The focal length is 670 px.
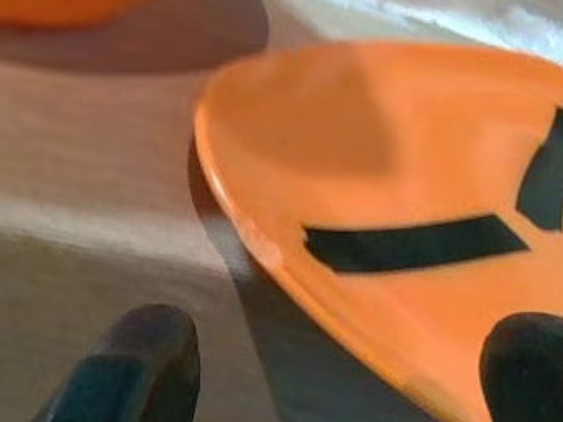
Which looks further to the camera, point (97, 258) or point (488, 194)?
point (488, 194)

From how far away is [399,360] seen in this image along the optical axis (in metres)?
0.14

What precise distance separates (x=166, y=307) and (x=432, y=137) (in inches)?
6.71

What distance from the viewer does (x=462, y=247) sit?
0.20 m

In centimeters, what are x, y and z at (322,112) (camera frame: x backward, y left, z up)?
(-23.1, -1.4, 3.3)

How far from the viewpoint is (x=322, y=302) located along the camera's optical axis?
14.7 cm

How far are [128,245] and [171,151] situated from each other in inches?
1.70

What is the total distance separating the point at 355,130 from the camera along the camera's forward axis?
232 millimetres

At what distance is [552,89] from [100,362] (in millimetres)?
279

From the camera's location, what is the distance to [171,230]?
17.9cm

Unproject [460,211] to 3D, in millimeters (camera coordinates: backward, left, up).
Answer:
(-216, -58, 0)

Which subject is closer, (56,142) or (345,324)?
(345,324)

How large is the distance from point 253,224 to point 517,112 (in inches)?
6.88

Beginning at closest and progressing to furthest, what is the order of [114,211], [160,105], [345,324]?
[345,324]
[114,211]
[160,105]

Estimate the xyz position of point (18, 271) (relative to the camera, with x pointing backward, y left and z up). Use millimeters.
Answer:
(-170, 67, -16)

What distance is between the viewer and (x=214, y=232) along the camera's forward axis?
18.3 centimetres

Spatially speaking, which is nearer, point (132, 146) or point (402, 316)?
point (402, 316)

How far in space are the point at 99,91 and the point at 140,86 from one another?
0.61 inches

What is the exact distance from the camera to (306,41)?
0.30m

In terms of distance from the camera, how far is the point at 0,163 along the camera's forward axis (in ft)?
0.60

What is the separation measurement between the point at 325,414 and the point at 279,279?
0.09 meters

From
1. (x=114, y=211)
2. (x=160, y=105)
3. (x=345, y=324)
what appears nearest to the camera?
(x=345, y=324)

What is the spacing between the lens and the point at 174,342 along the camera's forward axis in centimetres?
8.6
